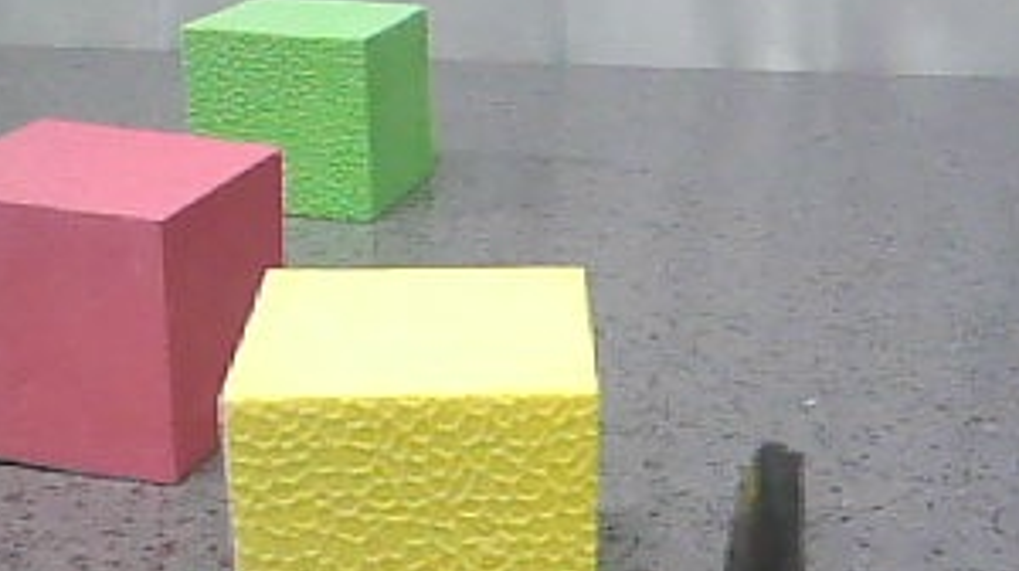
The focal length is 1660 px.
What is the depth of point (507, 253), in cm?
52.3
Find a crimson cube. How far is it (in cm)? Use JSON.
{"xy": [86, 297], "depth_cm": 35.0}
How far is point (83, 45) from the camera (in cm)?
77.4
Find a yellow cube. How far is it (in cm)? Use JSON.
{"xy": [412, 484], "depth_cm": 27.1}
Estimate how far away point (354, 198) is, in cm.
54.0
